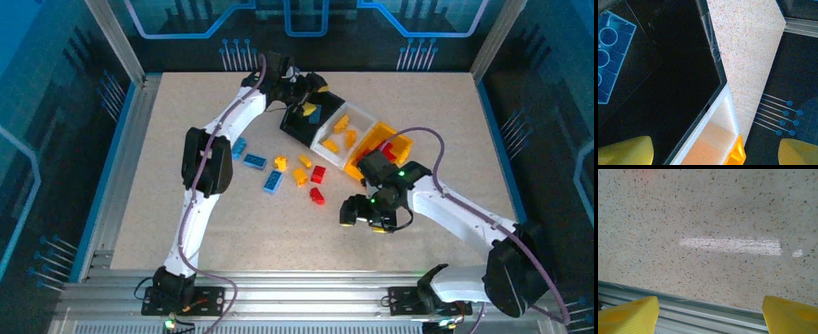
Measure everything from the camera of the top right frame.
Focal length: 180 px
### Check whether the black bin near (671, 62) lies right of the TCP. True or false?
False

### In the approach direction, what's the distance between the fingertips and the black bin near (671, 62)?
4.1 in

